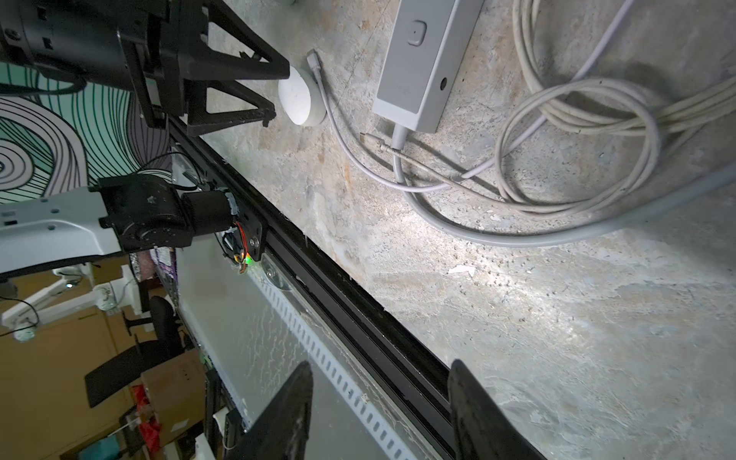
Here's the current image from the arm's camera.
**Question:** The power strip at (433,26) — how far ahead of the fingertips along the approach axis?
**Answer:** 13.3 cm

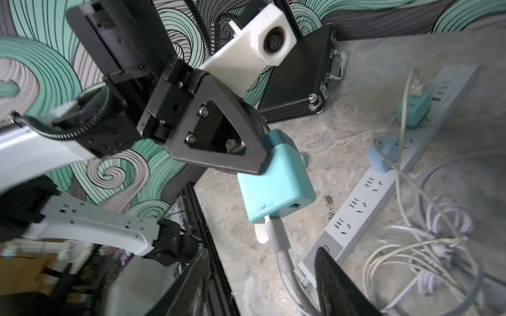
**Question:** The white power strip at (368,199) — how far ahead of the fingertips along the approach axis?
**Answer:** 17.6 cm

